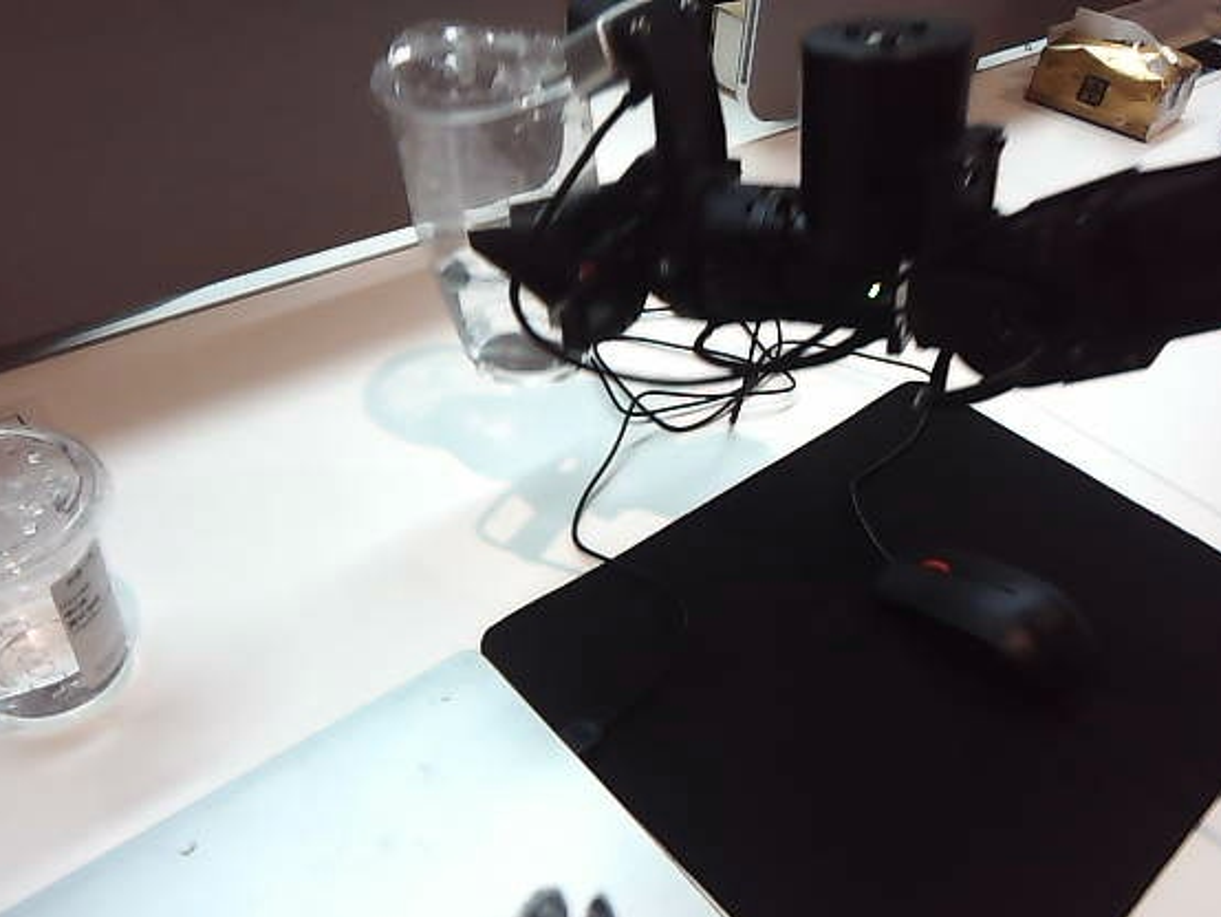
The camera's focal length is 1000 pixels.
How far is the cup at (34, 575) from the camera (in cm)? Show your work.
Actual span ≈ 12.2 cm
Edge pixels: (24, 427), (44, 715)
Apparent span = √((44 − 24)² + (715 − 427)²) = 289 px
Distance from the camera = focal length × actual span ÷ apparent span = 1000 × 12.2 ÷ 289 = 42.2 cm
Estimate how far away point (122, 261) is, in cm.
60.2
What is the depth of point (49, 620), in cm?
39.6
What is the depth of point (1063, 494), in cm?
59.6
